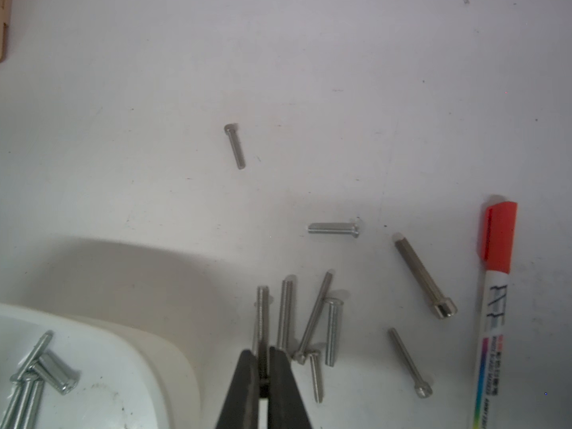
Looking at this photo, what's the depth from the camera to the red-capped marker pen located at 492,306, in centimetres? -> 17.1 cm
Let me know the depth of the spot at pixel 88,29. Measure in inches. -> 9.9 in
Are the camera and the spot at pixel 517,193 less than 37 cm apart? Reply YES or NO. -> YES
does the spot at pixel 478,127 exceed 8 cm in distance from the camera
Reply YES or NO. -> YES
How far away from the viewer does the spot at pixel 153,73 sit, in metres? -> 0.233 m
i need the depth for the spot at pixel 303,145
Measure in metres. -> 0.210 m
